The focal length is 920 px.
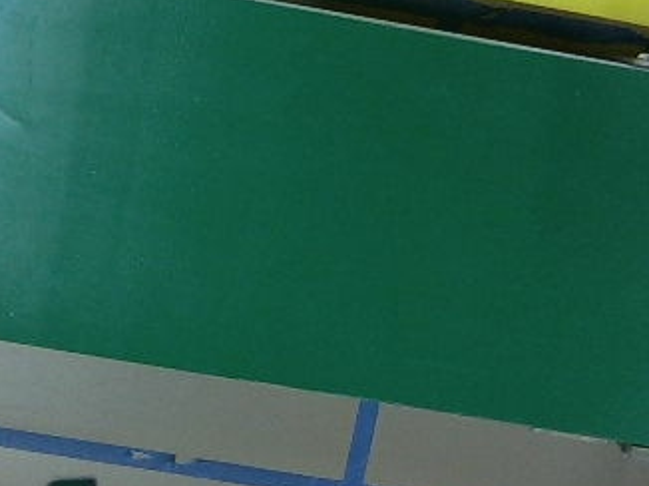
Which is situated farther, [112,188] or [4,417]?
[4,417]

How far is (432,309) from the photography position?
376 mm

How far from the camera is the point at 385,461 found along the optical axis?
464mm

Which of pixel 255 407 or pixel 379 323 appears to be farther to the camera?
pixel 255 407

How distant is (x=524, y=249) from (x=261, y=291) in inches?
4.18

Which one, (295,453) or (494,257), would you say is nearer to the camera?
(494,257)

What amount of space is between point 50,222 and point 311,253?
0.104 m

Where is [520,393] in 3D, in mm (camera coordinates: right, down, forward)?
(80, 61, 386)

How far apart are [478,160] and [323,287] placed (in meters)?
0.080

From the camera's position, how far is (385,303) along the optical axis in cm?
37.5

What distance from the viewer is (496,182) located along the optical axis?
36.2 cm

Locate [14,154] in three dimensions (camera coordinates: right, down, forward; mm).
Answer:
(-121, -34, 356)

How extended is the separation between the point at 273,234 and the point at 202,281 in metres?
0.035

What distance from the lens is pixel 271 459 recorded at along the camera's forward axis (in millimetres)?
462

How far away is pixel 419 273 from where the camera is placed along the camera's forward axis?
14.64 inches

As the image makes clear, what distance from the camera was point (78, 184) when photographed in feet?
1.180

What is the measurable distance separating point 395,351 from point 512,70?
12.2 centimetres

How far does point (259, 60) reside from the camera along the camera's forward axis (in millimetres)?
347

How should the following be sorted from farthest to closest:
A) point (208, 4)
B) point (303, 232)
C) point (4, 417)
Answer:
point (4, 417) → point (303, 232) → point (208, 4)

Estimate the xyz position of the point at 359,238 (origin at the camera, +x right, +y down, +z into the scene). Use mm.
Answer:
(14, -2, 368)

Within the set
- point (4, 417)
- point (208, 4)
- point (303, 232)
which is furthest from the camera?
point (4, 417)

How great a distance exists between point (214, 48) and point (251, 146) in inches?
1.59

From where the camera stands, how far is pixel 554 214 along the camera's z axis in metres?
0.366
